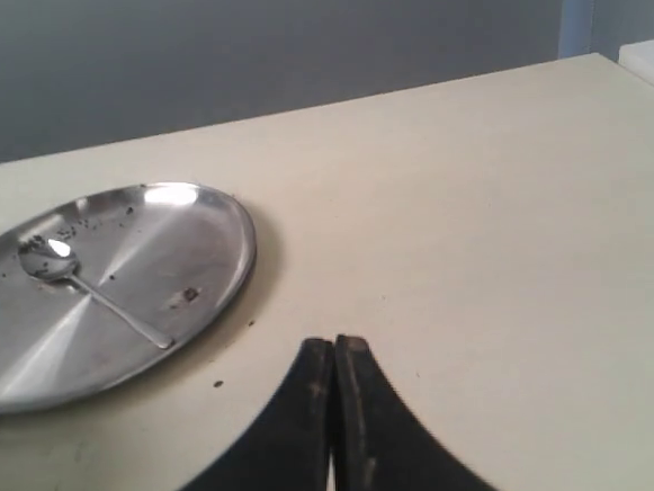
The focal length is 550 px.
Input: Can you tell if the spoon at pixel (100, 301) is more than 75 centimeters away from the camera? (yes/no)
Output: no
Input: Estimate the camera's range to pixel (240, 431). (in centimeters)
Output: It's about 31.6 centimeters away.
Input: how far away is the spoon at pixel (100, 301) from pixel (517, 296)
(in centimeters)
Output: That's roughly 30.2 centimeters.
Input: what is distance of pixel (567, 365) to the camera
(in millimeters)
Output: Depth: 318 millimeters.
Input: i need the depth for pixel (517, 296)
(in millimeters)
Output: Its depth is about 367 millimeters.
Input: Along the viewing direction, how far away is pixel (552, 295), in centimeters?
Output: Depth: 36.3 centimeters.
